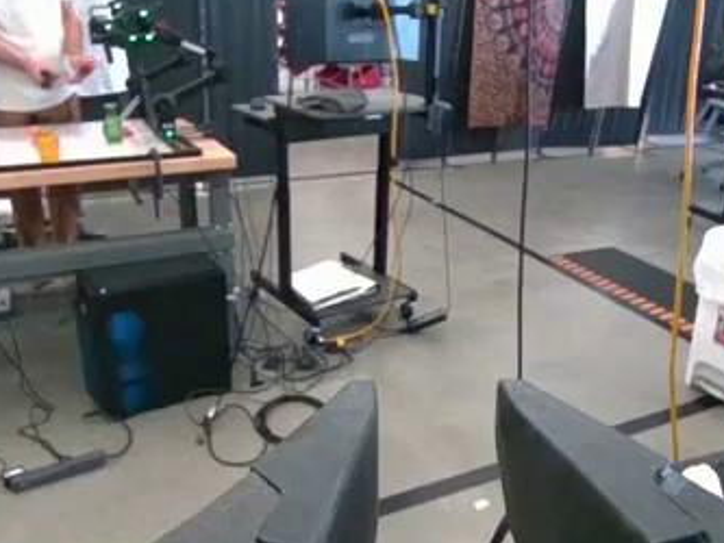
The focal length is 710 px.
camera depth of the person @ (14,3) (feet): 8
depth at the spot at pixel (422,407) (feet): 8
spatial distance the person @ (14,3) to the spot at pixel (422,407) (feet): 7
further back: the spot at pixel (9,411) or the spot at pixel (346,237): spot at pixel (346,237)
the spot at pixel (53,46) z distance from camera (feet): 9
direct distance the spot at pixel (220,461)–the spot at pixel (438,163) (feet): 13
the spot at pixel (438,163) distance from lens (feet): 19
